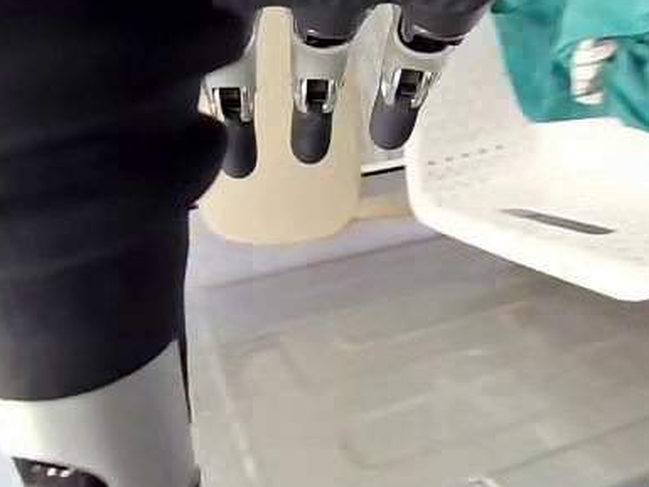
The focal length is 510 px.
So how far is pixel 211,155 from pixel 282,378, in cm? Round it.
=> 42 cm
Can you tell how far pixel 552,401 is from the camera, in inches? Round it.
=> 14 in
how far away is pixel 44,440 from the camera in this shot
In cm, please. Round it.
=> 6 cm
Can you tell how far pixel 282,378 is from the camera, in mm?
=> 464 mm
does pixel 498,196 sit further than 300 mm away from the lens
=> yes
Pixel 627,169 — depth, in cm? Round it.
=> 38 cm
